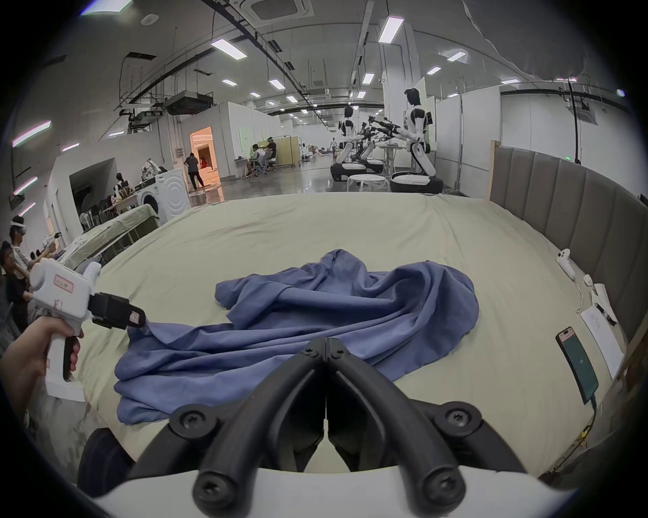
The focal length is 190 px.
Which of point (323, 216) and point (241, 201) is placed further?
point (241, 201)

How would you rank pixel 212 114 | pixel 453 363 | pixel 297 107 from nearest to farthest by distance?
pixel 453 363 → pixel 212 114 → pixel 297 107

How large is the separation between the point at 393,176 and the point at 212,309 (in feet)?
8.968

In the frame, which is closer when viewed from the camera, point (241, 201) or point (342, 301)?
point (342, 301)

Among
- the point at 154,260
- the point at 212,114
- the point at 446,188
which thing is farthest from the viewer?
the point at 212,114

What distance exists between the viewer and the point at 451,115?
228.6 centimetres

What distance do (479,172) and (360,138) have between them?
2237 millimetres

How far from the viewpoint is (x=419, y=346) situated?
0.211 meters

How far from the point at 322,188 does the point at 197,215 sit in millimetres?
2895

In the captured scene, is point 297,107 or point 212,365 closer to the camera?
point 212,365

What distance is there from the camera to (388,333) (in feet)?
0.708

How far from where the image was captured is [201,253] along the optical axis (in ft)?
1.609

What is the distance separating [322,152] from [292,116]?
2.047 meters

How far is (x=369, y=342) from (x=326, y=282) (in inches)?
5.74

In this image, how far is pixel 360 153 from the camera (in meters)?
4.576

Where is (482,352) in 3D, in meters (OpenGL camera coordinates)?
(0.222, -0.130, -0.187)

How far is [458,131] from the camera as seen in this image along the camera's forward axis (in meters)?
2.247

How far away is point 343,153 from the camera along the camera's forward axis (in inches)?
138.10

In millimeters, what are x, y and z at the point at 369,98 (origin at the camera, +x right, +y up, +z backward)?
(1899, 6652, -5982)

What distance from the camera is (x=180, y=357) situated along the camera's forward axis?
199 mm

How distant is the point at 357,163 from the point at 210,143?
604.3 cm

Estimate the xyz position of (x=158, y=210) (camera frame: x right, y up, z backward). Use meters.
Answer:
(-2.248, 0.668, -1.922)

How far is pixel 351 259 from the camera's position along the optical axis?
0.356 metres
